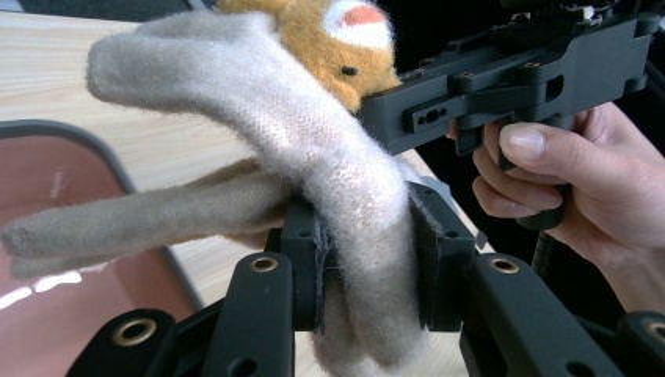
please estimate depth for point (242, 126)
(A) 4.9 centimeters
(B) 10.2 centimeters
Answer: B
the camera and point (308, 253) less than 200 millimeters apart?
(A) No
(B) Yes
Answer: B
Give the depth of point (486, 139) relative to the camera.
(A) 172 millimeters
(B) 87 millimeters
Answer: A
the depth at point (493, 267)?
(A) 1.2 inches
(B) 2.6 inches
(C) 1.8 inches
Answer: B
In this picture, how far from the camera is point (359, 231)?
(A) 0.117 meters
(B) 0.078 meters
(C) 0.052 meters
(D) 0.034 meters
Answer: B
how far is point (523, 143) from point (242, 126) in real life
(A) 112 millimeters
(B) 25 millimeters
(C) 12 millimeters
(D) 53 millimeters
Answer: A
